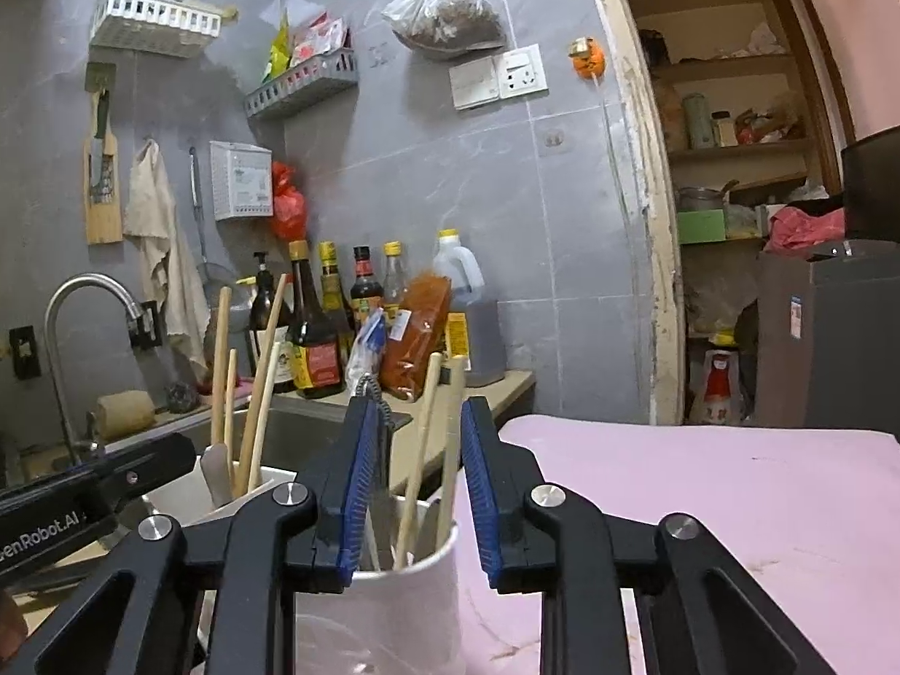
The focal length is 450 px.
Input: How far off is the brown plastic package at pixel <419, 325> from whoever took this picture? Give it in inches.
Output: approx. 27.7 in
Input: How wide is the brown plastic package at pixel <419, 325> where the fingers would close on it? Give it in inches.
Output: approx. 3.0 in
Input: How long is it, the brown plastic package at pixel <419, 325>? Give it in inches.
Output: approx. 8.0 in
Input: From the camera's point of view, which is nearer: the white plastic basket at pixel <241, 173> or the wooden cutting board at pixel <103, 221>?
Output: the wooden cutting board
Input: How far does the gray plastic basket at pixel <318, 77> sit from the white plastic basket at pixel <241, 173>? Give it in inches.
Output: approx. 9.5 in
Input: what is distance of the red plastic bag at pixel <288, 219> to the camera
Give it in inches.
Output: approx. 35.6 in
